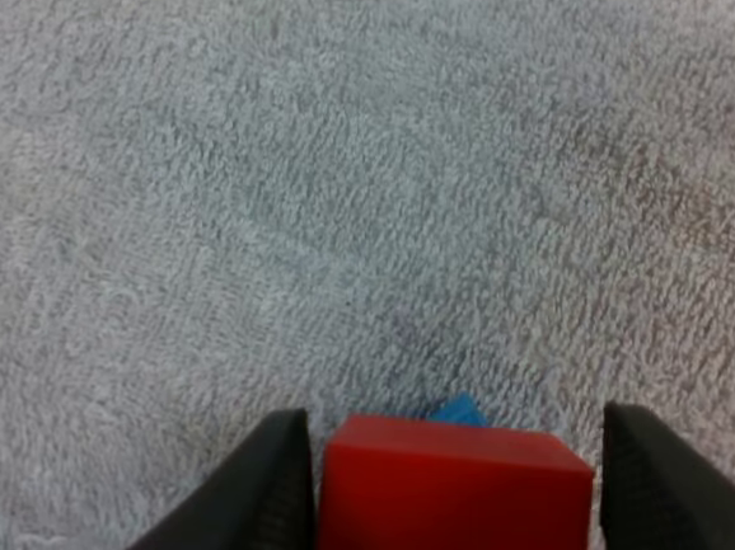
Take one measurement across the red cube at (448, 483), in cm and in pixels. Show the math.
Actual span ≈ 3.8 cm
Edge pixels: (323, 483), (591, 483)
Apparent span = 591 - 323 = 268 px
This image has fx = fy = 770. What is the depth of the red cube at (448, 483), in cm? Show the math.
Depth = focal length * actual span / apparent span = 770 * 3.8 / 268 = 10.9 cm
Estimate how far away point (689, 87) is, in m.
0.18
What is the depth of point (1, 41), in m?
0.18
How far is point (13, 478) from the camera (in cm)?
17.1
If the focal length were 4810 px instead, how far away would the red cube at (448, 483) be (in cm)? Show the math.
Depth = focal length * actual span / apparent span = 4810 * 3.8 / 268 = 68.2 cm
